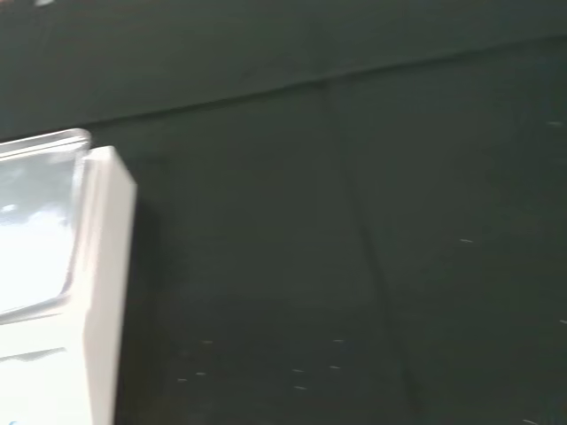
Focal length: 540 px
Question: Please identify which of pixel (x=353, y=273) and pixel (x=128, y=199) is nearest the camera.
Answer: Pixel (x=353, y=273).

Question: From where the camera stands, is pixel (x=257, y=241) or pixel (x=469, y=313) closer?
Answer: Pixel (x=469, y=313).

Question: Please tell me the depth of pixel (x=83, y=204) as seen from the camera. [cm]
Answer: 38.6 centimeters.

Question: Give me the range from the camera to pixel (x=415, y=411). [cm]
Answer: 32.6 centimeters.

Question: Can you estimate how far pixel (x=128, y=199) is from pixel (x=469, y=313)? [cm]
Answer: 28.4 centimeters.

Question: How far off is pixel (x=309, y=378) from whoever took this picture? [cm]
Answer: 34.9 centimeters.

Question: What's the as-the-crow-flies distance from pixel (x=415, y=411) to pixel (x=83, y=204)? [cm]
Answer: 26.0 centimeters.

